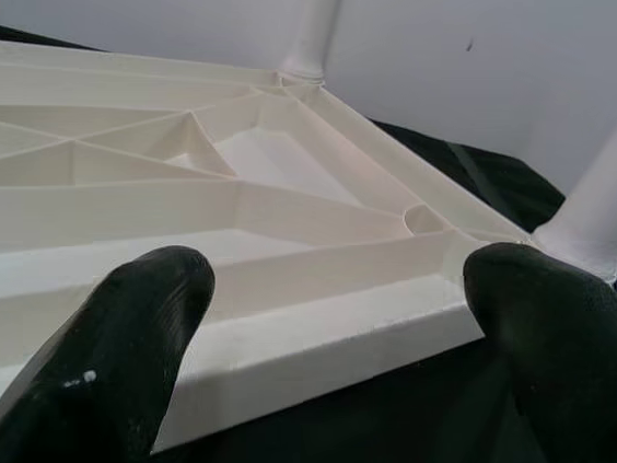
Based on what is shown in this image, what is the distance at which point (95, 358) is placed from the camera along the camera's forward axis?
0.059 metres

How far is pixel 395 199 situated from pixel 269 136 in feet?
0.496

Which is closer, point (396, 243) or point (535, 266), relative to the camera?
point (535, 266)

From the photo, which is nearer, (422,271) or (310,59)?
(422,271)

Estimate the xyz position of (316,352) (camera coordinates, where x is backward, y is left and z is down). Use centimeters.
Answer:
(-15.2, -0.3, 4.1)

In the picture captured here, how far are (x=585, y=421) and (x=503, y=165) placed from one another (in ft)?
1.489

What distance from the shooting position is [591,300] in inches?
2.76

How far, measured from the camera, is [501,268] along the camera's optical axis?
88mm

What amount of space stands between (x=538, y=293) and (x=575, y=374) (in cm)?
1.5

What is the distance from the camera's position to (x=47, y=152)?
196 millimetres

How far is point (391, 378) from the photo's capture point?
180mm

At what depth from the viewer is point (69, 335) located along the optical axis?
2.43 inches

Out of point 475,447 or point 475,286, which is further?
point 475,447

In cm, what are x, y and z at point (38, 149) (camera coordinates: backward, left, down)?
(-19.4, 12.1, -3.7)

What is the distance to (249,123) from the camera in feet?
1.226

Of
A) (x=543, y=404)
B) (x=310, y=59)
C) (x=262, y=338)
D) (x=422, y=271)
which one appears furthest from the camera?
(x=310, y=59)

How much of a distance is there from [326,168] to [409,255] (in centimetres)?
14.3

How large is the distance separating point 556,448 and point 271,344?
91 mm

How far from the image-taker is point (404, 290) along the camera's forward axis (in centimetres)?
19.6

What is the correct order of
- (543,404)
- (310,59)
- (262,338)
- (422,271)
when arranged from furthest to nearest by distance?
(310,59)
(422,271)
(262,338)
(543,404)

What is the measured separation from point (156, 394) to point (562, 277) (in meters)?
0.072

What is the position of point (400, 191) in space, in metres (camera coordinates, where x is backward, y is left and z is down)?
(-0.269, -0.056, -0.025)

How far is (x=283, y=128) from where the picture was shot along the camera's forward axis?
0.390 metres
